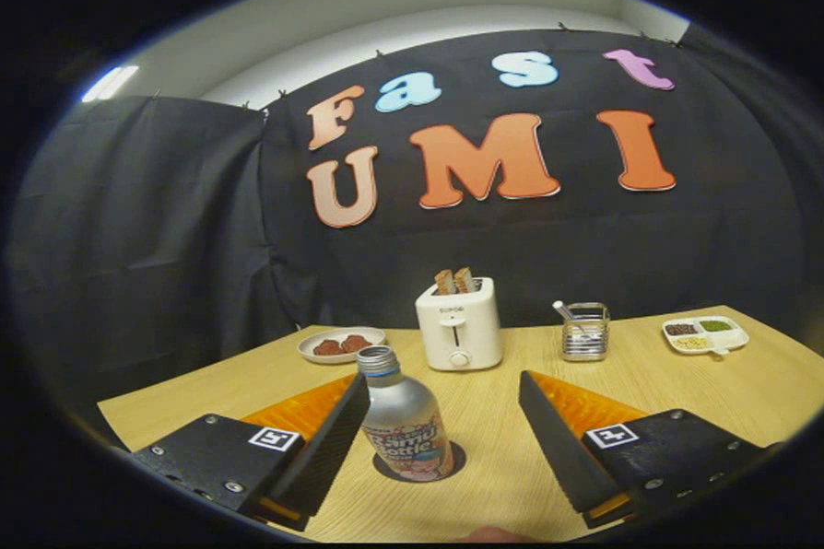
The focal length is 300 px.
If the photo is trimmed a little at a time from the bottom, which of the bottle near (x=404, y=424) or the white toaster near (x=457, y=315) gets cut off first? -> the bottle
If you set aside whichever of the bottle near (x=404, y=424) and the white toaster near (x=457, y=315) is farther from the camera, is the white toaster near (x=457, y=315) what remains? -> no
